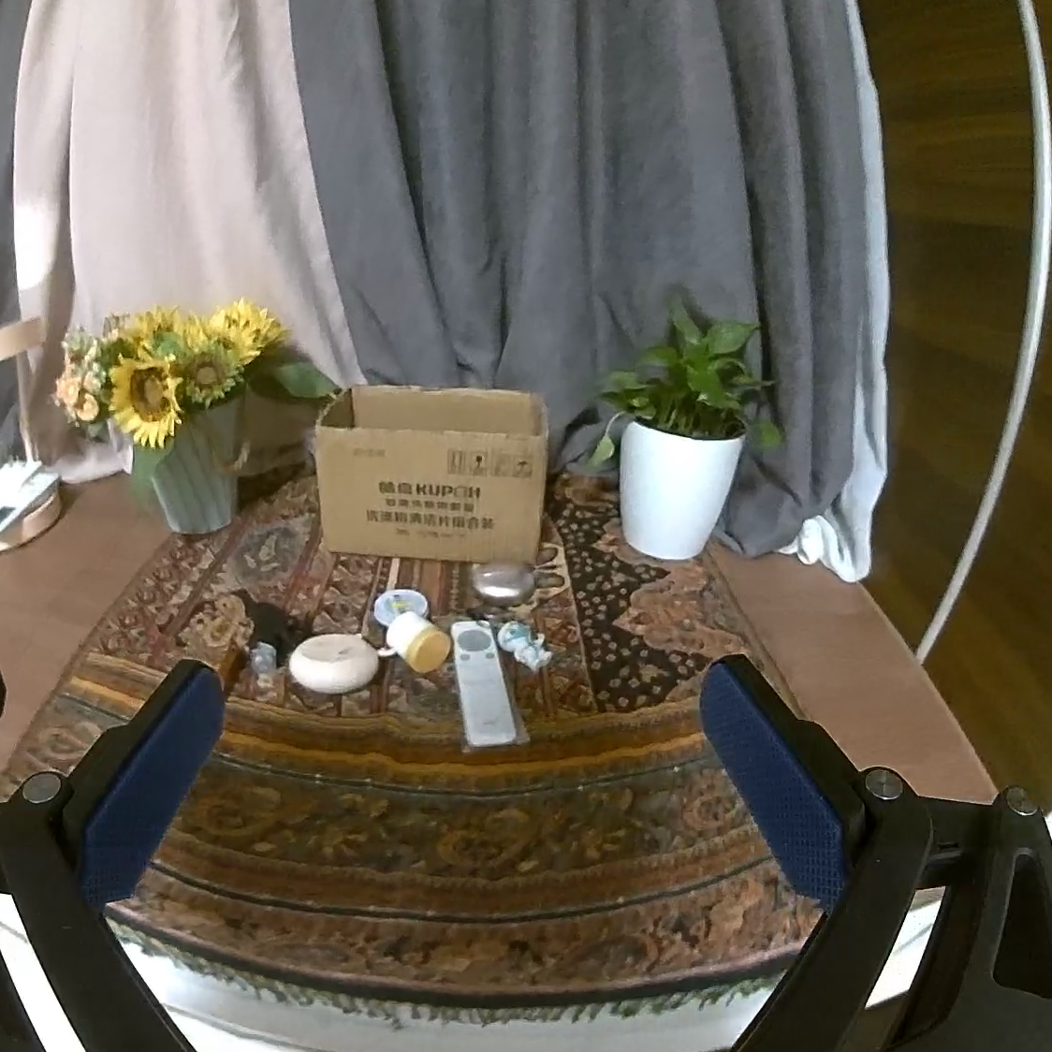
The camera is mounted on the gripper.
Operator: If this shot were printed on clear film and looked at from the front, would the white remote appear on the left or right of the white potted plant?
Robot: Left
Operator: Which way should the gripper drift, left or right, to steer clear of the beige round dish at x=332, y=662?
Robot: Right
